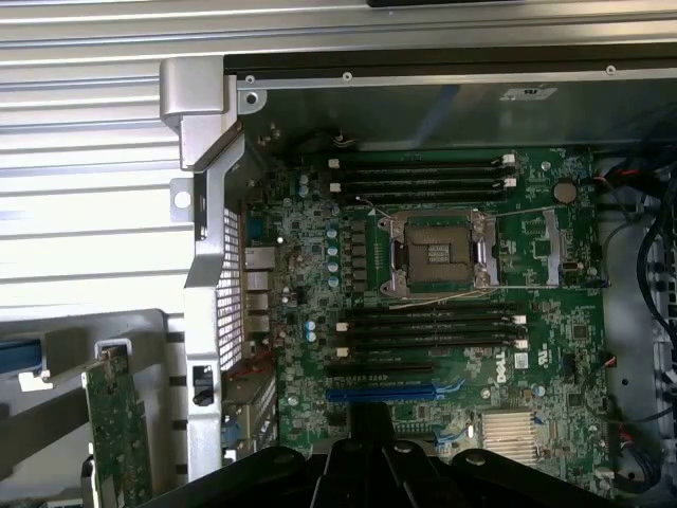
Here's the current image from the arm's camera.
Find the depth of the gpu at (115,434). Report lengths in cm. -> 30.9 centimetres.
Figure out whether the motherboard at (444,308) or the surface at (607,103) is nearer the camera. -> The surface at (607,103).
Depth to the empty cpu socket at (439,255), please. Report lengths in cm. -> 35.6 centimetres.
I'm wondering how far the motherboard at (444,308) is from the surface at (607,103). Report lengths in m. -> 0.186 metres.
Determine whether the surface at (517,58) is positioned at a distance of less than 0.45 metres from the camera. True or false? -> True.
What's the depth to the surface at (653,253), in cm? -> 35.8 centimetres.
